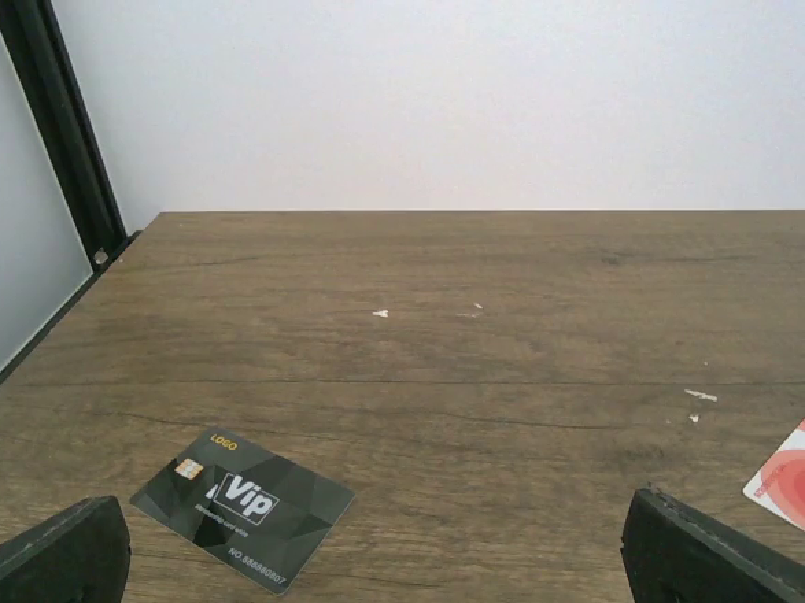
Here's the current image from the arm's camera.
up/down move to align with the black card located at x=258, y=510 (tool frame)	down 9.4 centimeters
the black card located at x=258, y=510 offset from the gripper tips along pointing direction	10.5 centimeters
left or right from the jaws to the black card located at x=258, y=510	left
